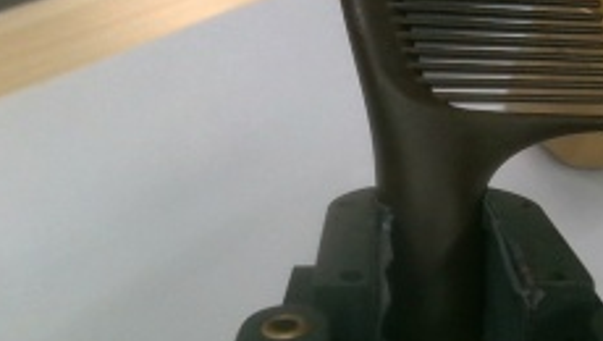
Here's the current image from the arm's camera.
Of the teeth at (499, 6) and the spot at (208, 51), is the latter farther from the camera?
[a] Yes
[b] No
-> [a] Yes
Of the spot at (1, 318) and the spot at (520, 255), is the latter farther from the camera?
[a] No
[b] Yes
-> [a] No
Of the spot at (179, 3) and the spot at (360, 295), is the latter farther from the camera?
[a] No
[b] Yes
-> [a] No
